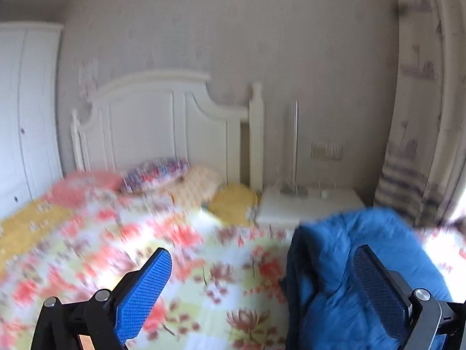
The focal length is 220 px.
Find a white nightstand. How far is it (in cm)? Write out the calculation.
Position in the image: (279, 210)
Edges: (259, 206), (353, 209)
Size in pixels = √((353 - 259)² + (209 - 206)²) = 94 px
True size ≈ 43.7 cm
Distance = focal length · true size / size in pixels = 220 · 43.7 / 94 = 102.3 cm
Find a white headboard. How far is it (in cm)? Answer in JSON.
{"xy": [150, 114], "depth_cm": 112.2}
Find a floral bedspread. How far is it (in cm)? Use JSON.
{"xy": [209, 346], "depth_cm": 24.3}
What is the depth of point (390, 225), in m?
0.347
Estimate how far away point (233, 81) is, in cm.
104.5
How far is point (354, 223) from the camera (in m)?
0.362
